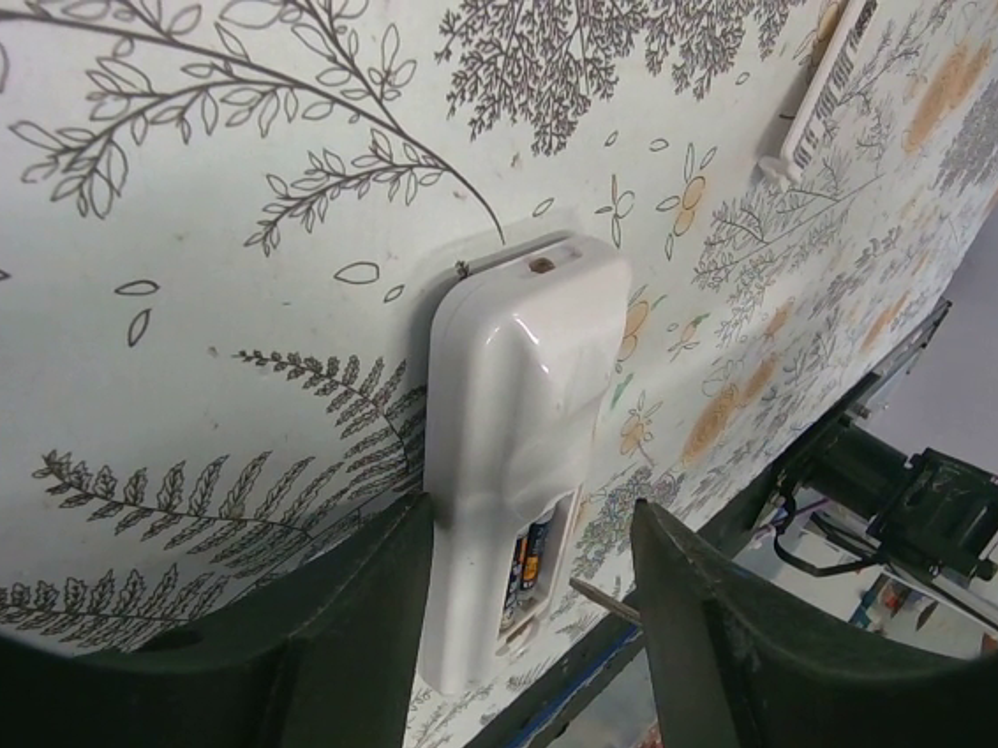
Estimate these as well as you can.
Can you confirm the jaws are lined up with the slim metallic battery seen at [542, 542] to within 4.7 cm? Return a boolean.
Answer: True
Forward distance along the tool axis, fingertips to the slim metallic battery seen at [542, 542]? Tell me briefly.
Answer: Close to 1.0 cm.
